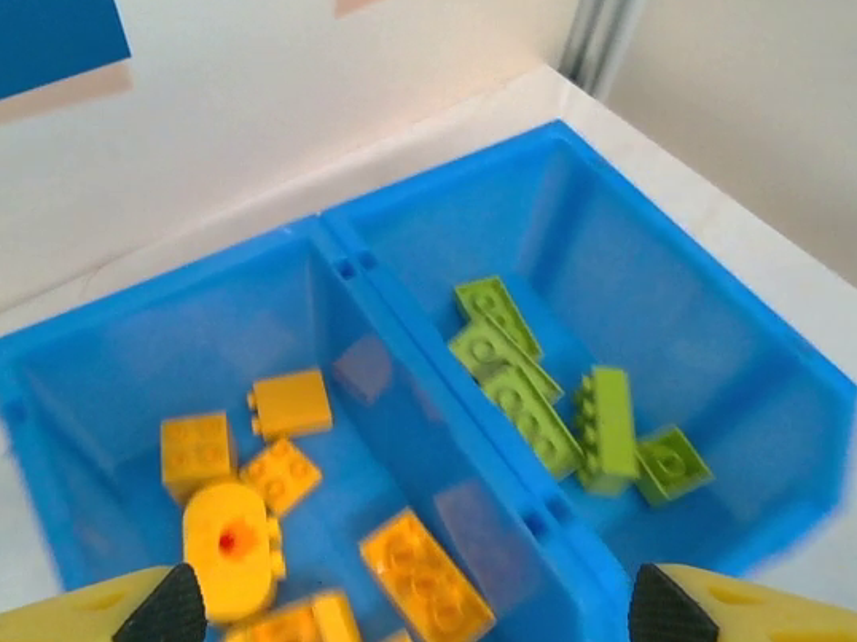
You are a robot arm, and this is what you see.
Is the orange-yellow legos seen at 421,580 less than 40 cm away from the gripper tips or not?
yes
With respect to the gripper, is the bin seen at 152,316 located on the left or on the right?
left
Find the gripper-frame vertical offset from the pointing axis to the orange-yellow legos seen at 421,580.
down: 14.8 cm
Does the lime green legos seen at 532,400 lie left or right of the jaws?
right
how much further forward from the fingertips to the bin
18.0 cm
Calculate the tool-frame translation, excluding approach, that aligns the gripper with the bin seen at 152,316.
left: 11.2 cm, then down: 2.6 cm
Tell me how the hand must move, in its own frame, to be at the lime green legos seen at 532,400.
right: 6.8 cm, then down: 9.9 cm, then forward: 23.9 cm
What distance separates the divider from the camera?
25.7 cm
